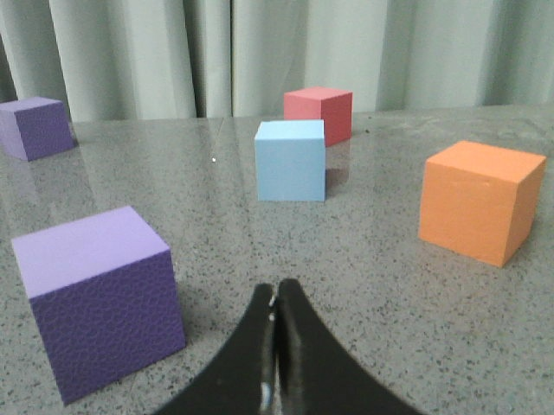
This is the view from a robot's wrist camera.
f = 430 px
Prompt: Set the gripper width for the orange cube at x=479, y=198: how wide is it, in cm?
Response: 8.0

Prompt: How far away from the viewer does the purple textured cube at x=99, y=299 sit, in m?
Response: 0.190

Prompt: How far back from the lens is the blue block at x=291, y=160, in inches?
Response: 14.7

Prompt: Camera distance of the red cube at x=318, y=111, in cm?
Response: 50.6

